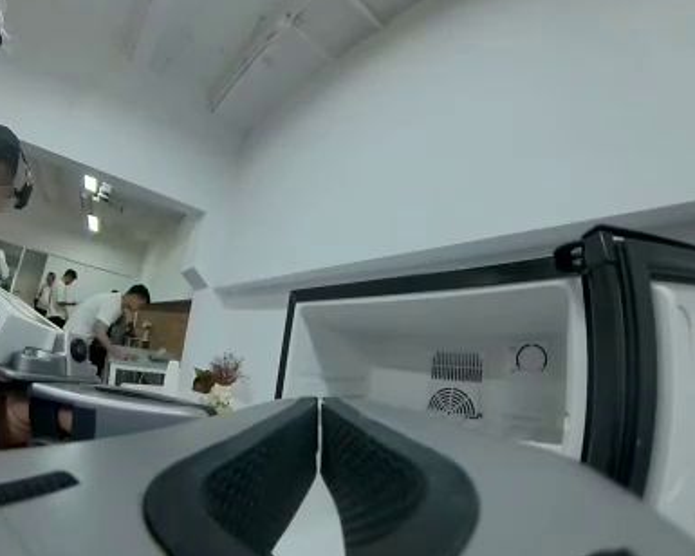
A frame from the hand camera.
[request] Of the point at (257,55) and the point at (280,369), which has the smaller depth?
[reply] The point at (280,369).
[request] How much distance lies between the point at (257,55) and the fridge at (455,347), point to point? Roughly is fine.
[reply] 88 inches.
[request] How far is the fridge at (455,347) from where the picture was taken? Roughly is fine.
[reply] 18 inches.
